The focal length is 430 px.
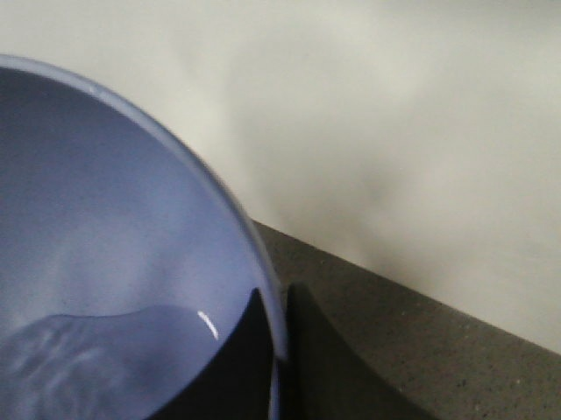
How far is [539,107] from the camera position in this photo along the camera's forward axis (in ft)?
0.736

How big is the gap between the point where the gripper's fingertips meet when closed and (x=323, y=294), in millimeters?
264

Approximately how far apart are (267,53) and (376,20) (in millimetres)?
79

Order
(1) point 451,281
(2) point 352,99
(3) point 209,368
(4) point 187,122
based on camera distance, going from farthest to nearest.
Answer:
(4) point 187,122 → (1) point 451,281 → (2) point 352,99 → (3) point 209,368

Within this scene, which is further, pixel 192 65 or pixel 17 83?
pixel 192 65

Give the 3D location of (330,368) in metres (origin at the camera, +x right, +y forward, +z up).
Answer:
(0.008, 0.075, -0.029)

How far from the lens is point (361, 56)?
25.5 cm

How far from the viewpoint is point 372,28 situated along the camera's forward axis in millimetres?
242

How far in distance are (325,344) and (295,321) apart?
0.012m

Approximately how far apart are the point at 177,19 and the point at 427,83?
18.1 centimetres

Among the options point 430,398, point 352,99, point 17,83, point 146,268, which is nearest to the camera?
point 17,83

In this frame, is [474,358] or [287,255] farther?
[287,255]

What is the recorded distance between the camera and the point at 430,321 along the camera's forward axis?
35.0 cm

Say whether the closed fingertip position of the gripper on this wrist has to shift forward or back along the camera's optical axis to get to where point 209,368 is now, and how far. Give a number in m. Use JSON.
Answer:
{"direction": "back", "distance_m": 0.042}

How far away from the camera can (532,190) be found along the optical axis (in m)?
0.254

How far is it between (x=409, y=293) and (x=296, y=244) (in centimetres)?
11.2

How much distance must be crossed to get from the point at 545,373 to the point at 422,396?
0.304 ft

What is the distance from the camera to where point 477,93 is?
0.236 metres

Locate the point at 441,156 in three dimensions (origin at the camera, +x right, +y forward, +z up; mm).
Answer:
(99, 270, 28)

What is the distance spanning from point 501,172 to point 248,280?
191 millimetres

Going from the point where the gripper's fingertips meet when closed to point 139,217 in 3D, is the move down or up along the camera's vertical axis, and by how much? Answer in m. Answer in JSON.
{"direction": "up", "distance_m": 0.026}

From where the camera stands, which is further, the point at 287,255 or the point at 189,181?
the point at 287,255

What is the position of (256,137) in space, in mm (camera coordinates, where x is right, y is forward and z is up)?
(-22, 346, 51)

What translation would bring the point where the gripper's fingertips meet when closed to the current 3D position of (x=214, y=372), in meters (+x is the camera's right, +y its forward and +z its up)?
(-0.013, -0.043, 0.002)

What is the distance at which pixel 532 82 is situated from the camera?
0.219 meters

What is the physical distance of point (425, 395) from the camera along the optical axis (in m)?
0.309

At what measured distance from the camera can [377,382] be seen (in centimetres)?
7.0
